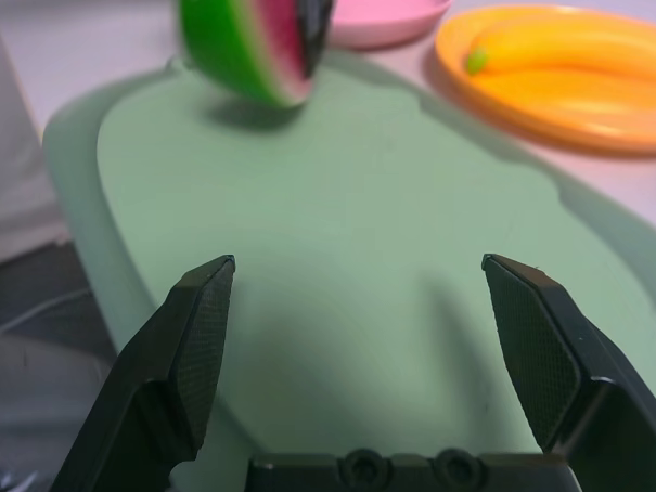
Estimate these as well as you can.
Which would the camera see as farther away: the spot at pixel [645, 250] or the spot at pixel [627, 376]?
the spot at pixel [645, 250]
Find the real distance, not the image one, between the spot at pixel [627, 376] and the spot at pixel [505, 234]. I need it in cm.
11.6 cm
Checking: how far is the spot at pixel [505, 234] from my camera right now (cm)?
18.5 cm
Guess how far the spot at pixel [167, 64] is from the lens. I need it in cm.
27.5 cm
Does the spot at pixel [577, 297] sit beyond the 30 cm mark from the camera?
no
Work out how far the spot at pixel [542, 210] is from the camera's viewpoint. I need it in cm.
19.7 cm
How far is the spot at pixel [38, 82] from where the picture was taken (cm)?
25.2 cm
